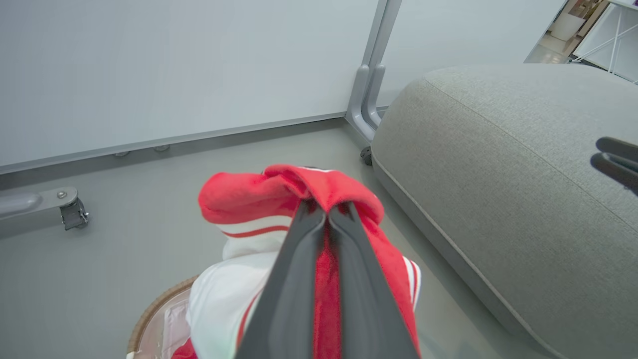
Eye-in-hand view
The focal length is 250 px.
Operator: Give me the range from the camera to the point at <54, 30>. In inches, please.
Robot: About 14.1 inches.
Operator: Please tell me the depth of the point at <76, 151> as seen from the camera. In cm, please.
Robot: About 49.8 centimeters.
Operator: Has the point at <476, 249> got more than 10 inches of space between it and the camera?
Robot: Yes.
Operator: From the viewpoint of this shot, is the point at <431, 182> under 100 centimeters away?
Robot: Yes.
